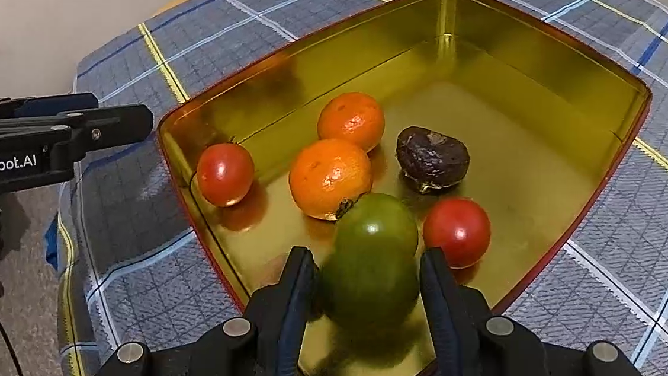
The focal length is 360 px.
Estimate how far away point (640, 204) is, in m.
0.170
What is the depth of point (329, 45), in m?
0.223
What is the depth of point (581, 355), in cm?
6.5
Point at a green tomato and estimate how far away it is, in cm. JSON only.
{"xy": [378, 217], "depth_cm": 13.8}
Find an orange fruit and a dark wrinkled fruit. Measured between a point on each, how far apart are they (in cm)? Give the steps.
Orange fruit: at (328, 177), depth ≈ 16.4 cm
Dark wrinkled fruit: at (433, 161), depth ≈ 17.0 cm
Gap across the image ≈ 4.9 cm
Depth gap = 17.0 − 16.4 = 0.6 cm
Distance = √(gap across the image² + depth gap²) = √(4.9² + 0.6²) = 4.9 cm
